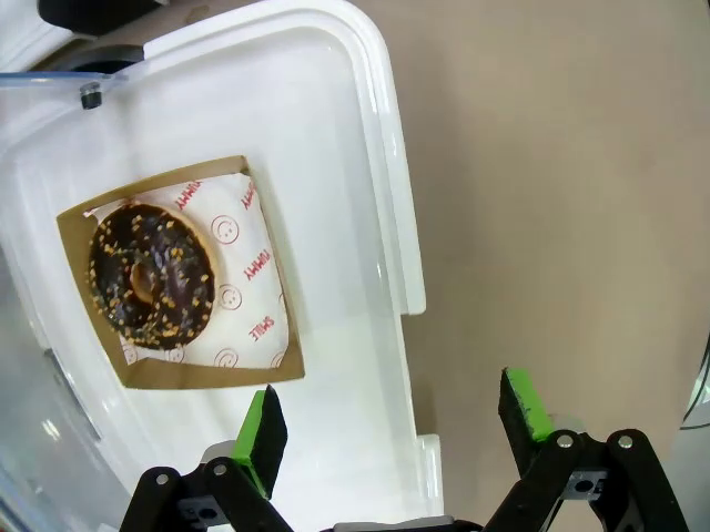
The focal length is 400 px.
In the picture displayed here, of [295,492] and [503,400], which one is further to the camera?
[295,492]

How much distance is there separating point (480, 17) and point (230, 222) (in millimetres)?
190

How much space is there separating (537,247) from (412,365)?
0.372 feet

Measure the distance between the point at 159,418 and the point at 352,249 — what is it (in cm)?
22.3

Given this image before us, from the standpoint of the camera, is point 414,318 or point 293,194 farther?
point 414,318

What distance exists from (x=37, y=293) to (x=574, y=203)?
1.336 ft

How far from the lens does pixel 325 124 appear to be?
0.207 meters

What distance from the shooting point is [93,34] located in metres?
0.180

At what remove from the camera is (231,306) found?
25.3cm

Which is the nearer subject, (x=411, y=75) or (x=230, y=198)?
(x=411, y=75)

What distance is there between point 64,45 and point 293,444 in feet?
1.094

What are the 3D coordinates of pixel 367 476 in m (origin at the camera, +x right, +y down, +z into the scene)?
(0.012, 0.167, 0.298)

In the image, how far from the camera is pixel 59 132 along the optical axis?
0.208 metres

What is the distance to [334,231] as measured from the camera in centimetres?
22.9

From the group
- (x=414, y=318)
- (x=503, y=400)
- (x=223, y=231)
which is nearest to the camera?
(x=503, y=400)

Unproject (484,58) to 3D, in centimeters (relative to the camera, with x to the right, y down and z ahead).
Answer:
(7.3, -12.0, 19.5)

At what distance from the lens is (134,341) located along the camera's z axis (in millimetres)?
231

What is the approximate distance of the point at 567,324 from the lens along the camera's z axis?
0.818 ft

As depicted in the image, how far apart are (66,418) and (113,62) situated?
314 millimetres

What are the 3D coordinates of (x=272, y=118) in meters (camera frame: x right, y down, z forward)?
(-0.044, -0.084, 0.207)

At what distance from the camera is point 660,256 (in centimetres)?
22.7

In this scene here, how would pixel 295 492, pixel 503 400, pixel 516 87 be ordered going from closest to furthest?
1. pixel 503 400
2. pixel 516 87
3. pixel 295 492

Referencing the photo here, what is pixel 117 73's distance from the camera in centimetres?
17.3
